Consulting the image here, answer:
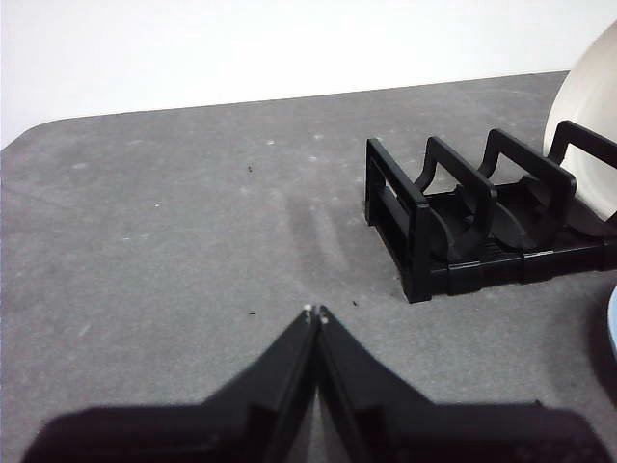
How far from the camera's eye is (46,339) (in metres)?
0.295

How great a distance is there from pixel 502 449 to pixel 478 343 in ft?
0.788

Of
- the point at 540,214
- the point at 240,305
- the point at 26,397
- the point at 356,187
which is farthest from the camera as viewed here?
the point at 356,187

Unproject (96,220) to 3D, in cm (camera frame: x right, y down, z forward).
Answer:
(-21.3, -1.1, 42.8)

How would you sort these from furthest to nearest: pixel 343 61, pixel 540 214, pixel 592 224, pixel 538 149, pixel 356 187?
pixel 343 61
pixel 538 149
pixel 356 187
pixel 540 214
pixel 592 224

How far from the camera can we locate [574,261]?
0.320 metres

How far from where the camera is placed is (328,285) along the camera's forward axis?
1.075 ft

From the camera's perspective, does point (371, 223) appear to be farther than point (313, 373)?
Yes

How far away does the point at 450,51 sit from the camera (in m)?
0.762

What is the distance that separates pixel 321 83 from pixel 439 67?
21.0cm

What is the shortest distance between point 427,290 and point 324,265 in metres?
0.084

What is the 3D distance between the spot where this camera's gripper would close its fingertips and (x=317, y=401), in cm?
12.9

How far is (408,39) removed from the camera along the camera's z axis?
741 millimetres

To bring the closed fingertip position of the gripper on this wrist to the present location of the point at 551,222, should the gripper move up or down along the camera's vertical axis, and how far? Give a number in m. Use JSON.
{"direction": "up", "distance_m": 0.034}

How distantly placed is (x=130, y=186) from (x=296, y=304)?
0.921 feet

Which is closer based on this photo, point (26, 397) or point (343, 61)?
point (26, 397)

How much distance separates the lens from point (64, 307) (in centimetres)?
32.1

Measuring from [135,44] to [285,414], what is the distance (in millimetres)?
740

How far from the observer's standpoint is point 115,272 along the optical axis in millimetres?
355

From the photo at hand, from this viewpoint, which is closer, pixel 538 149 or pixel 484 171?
pixel 484 171

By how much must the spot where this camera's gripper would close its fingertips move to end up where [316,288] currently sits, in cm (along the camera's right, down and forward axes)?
(0.1, 1.6, 19.3)

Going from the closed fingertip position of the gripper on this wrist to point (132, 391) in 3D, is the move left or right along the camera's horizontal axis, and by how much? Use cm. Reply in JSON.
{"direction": "left", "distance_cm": 10.6}

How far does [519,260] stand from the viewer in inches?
12.30

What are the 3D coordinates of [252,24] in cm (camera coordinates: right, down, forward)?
(-10.1, -32.8, 69.5)

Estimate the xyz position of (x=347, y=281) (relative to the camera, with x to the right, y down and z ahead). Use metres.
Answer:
(0.024, 0.037, 0.332)

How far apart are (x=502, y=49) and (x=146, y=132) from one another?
0.616 metres

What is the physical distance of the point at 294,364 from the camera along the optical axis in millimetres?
93
